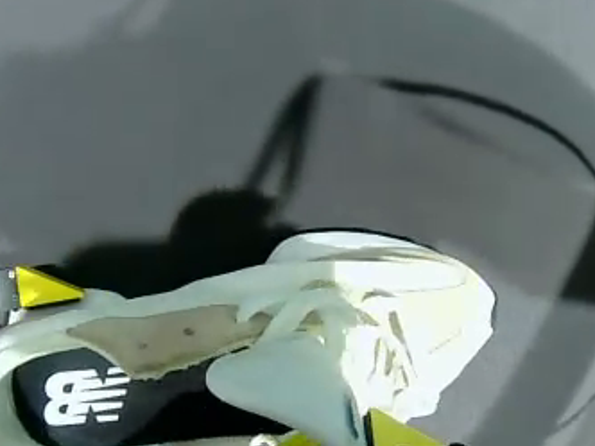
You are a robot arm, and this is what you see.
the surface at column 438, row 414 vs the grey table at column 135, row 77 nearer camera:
the grey table at column 135, row 77
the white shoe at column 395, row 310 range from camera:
0.153 meters
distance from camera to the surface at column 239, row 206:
0.212 meters
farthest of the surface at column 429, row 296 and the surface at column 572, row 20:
the surface at column 572, row 20
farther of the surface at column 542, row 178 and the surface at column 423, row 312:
the surface at column 542, row 178
